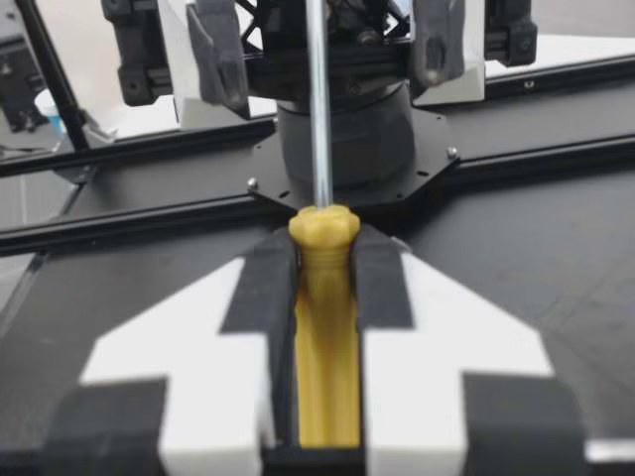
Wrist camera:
Between pixel x=109, y=296 and pixel x=15, y=444, the one lying at greater depth is pixel x=109, y=296.
The distance between the lens and pixel x=466, y=113 is seventy-three centimetres.
From the viewpoint of this photo, pixel x=20, y=245 is sixty-three centimetres away.
The distance from the camera to pixel x=606, y=173 is fifty-eight centimetres.
Along the camera's viewing axis, pixel x=447, y=219 is fifty-six centimetres out.
The distance from the camera to pixel x=372, y=148 comes out to fifty-seven centimetres.
As the crow flies, pixel x=109, y=296 to pixel x=447, y=219 is thirty centimetres.
